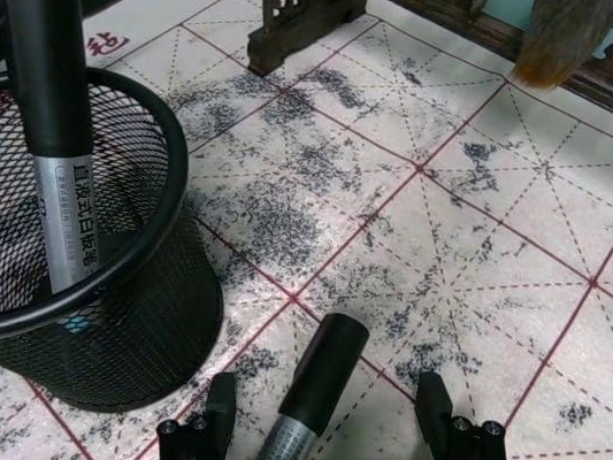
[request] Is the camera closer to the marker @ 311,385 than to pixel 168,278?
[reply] No.
